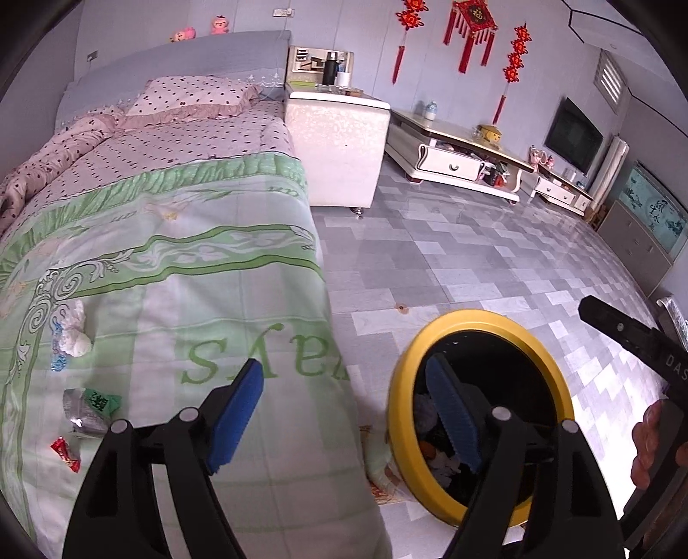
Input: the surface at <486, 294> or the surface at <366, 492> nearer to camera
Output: surface at <366, 492>
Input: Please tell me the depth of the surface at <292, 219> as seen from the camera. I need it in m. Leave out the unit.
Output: 0.418
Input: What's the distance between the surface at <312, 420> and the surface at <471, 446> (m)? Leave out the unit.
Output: 0.183
